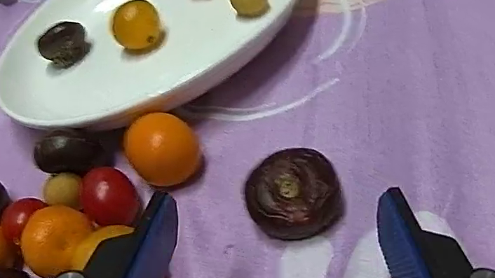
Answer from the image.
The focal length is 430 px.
Suppose I flip the picture like a mirror. Where does the dark fruit at (x=292, y=192) land relative to the red tomato at (x=109, y=199): left or right? left
Someone directly behind the camera, looking where it looks, wants to face the red tomato at (x=109, y=199). Should they turn right or left? left
